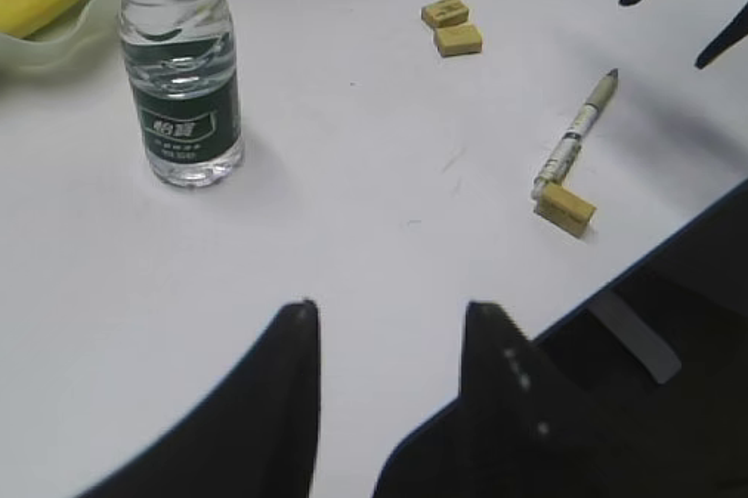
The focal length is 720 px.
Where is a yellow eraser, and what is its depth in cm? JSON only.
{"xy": [559, 207], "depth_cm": 43.5}
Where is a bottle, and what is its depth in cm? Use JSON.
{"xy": [178, 46], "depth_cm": 35.8}
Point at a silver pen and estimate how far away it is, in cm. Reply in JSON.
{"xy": [562, 157], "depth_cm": 47.2}
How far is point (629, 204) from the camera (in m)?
0.460
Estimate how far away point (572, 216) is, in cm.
43.2
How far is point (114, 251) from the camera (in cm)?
40.6
